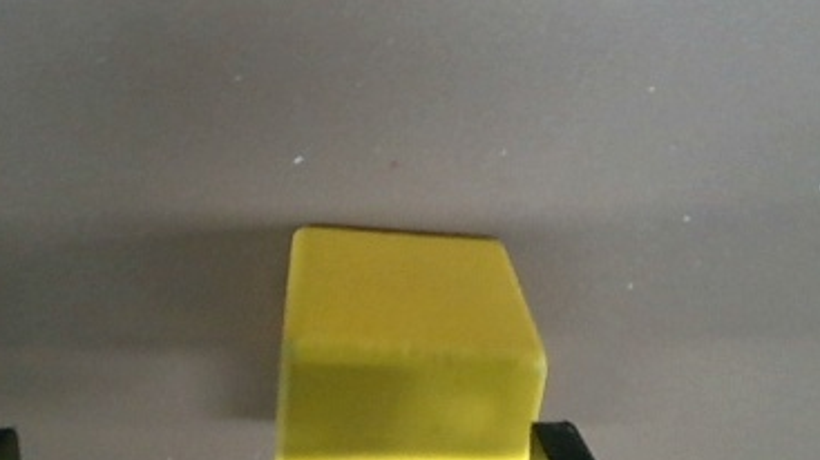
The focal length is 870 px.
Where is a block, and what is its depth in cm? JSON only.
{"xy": [414, 360], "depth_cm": 15.2}
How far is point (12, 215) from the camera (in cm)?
19.7
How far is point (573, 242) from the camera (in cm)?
19.8
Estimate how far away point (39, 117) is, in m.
0.189
